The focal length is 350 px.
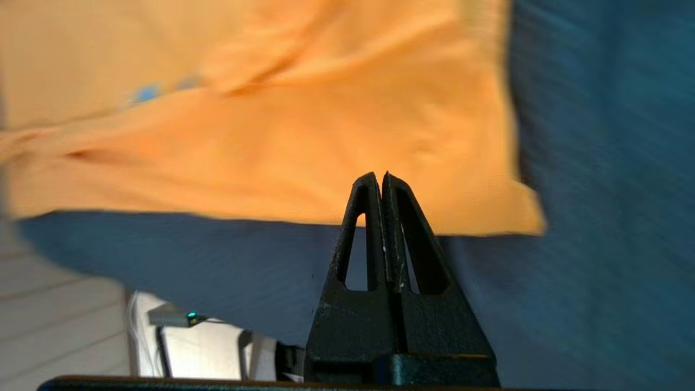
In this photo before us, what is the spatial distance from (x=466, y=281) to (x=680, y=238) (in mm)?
97

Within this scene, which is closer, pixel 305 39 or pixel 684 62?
pixel 684 62

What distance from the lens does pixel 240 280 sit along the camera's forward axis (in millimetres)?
312

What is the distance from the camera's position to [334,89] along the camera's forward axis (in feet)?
0.732

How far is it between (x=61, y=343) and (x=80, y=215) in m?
1.129

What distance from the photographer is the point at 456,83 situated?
18.0cm

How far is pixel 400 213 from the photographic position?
11.8 cm

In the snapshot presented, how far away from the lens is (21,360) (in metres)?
1.094

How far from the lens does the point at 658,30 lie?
154mm

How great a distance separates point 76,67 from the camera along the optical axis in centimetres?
38.1

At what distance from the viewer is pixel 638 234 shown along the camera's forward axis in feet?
0.526

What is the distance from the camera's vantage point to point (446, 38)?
6.96 inches

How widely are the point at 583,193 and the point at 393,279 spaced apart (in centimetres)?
12.8

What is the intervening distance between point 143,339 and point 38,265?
18.87 inches

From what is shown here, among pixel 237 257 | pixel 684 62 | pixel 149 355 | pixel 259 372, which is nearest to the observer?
pixel 684 62

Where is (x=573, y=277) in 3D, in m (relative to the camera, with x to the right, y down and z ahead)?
(0.114, 0.041, 0.172)

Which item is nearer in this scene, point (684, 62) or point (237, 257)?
point (684, 62)

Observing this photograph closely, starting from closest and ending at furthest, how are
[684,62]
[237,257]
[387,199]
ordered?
1. [387,199]
2. [684,62]
3. [237,257]

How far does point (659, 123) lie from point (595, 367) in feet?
0.399

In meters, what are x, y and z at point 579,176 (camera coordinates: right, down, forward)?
(0.112, -0.009, 0.166)

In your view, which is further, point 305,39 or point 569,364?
point 305,39

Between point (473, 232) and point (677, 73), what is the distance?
0.367 ft

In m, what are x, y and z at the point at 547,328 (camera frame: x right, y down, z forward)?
(0.105, 0.070, 0.179)
